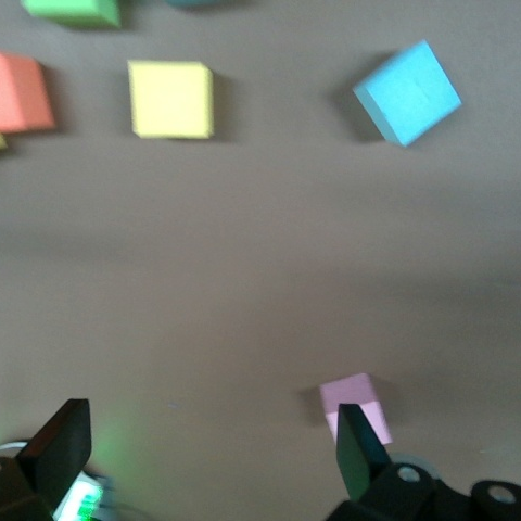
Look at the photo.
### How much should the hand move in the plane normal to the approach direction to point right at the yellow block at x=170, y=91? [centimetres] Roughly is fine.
5 to the left, 19 up

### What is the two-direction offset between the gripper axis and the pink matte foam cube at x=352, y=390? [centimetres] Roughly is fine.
14 to the right, 12 down

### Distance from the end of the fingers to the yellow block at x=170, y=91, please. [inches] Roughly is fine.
12

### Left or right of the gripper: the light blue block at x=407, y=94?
right

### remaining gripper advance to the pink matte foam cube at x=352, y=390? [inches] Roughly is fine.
13

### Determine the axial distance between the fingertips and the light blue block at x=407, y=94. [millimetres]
211

